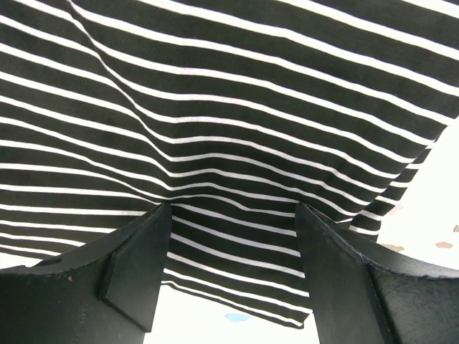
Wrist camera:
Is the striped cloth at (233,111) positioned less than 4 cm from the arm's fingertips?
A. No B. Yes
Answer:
A
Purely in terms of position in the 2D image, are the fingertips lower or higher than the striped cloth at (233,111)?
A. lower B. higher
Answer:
A
